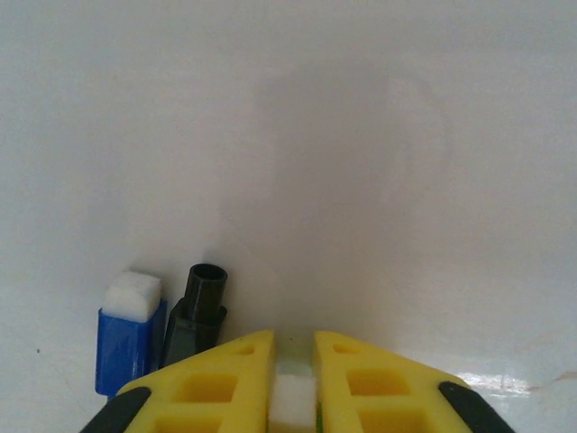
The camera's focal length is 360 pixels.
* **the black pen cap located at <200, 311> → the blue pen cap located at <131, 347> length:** 0.02 metres
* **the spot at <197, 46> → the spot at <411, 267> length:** 0.07 metres
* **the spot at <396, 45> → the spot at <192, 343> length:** 0.08 metres
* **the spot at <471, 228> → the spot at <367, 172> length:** 0.03 metres
